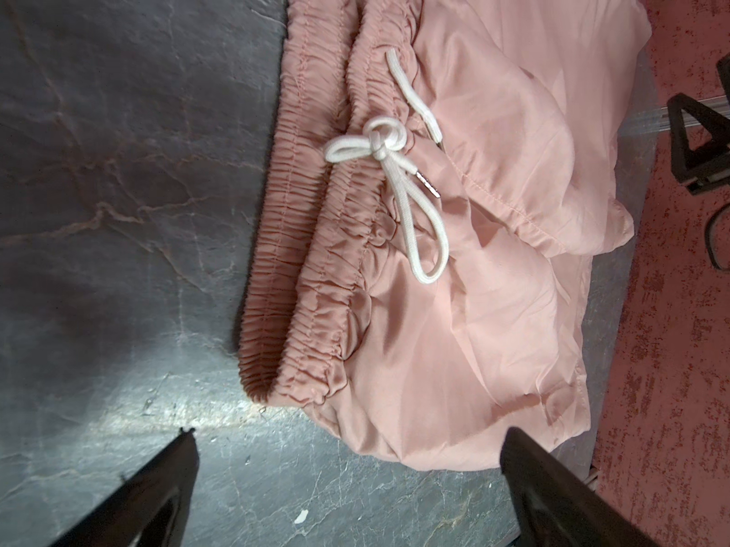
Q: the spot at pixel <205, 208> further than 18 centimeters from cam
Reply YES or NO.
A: NO.
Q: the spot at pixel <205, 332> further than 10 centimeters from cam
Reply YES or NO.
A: YES.
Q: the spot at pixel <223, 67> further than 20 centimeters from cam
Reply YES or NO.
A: NO.
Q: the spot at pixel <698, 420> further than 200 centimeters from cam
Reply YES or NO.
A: NO.
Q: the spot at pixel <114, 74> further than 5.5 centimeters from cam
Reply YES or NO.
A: YES.
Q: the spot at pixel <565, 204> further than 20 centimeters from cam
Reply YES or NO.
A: YES.
